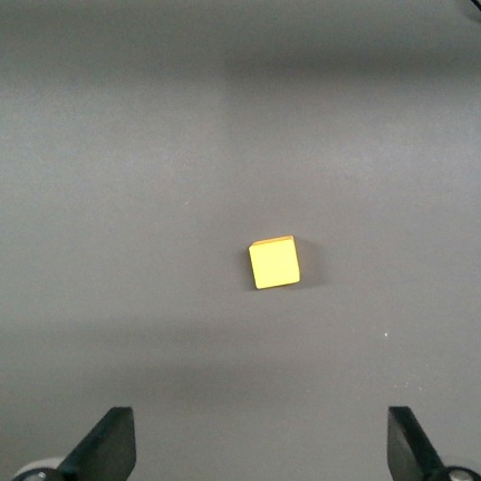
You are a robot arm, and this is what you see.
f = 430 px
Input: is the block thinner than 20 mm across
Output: no
